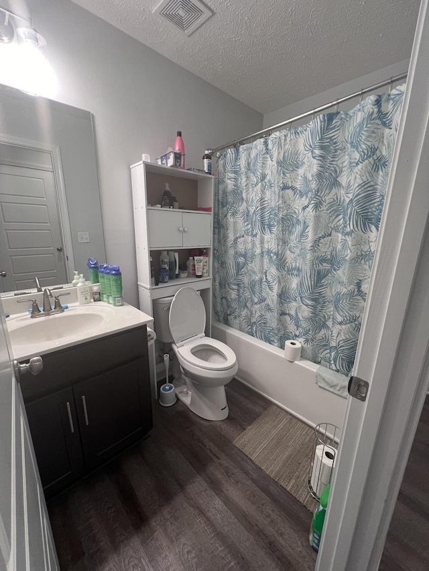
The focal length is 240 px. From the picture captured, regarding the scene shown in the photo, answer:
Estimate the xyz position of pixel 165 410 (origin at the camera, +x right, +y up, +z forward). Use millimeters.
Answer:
(-361, -914, 1742)

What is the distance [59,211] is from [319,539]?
6.71ft

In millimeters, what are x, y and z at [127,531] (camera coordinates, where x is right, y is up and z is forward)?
(-384, -1091, 1051)

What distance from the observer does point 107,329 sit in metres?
1.16

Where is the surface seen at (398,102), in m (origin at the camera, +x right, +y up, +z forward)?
(0.89, 0.88, 1.15)

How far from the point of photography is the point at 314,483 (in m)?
1.21

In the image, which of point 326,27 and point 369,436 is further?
point 326,27

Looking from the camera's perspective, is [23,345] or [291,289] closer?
[23,345]

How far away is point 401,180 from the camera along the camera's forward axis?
48cm

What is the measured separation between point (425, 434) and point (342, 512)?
561mm

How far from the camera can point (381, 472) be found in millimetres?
600

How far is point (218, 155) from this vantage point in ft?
6.84

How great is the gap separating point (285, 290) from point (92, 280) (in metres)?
1.35

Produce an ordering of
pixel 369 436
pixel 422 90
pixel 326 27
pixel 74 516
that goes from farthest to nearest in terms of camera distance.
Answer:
pixel 326 27
pixel 74 516
pixel 369 436
pixel 422 90

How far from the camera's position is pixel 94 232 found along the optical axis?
1.56m

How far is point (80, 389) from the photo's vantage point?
110 cm

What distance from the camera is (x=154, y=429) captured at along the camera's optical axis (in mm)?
1568

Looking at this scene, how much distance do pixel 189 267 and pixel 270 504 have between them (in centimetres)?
158

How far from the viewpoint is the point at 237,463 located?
1.36m

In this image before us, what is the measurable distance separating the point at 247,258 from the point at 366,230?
862 millimetres

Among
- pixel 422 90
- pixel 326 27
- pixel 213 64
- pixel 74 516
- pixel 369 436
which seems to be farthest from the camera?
pixel 213 64

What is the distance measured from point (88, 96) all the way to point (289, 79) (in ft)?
4.92
